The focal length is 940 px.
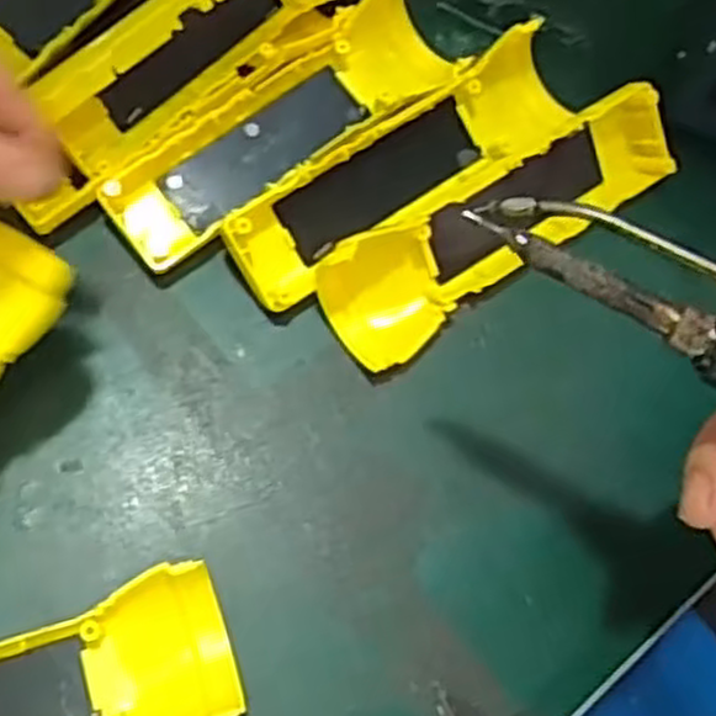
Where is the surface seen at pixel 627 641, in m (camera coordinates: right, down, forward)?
(0.095, 0.100, 0.355)

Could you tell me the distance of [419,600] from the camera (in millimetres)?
353

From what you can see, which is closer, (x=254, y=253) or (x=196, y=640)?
(x=196, y=640)

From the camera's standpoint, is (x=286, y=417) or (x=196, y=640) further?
(x=286, y=417)

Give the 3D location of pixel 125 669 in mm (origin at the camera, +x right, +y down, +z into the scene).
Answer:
(-81, 108, 329)

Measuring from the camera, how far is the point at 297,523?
354 millimetres

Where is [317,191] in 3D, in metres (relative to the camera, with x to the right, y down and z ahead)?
(-0.016, -0.067, 0.376)

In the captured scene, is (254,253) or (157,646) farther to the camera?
(254,253)

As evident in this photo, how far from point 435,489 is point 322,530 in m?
0.05

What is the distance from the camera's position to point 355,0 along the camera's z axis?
39.8 cm

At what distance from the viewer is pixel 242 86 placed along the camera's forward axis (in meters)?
0.38

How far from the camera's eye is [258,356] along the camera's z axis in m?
0.37

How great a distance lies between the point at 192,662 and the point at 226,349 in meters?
0.12

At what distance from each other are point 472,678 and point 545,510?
0.07m

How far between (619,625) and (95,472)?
0.650 ft

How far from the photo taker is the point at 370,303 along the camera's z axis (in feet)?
1.23

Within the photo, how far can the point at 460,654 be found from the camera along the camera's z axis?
347 mm

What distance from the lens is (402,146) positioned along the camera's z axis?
0.39m

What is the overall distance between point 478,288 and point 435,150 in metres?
0.07

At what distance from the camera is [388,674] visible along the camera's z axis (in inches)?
13.45

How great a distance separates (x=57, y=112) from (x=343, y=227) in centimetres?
12.2
